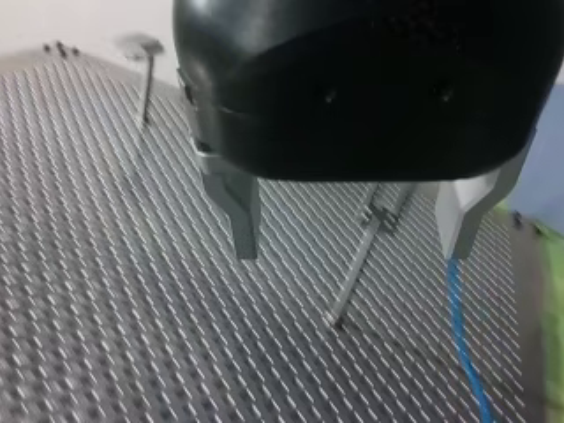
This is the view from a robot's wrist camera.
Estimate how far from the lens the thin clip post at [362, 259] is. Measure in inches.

17.4 inches

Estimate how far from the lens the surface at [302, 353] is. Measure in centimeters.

43.4 centimeters

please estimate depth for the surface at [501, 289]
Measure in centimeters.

59.3 centimeters

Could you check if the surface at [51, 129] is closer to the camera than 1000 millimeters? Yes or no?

Yes

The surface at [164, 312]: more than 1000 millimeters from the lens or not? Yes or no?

No

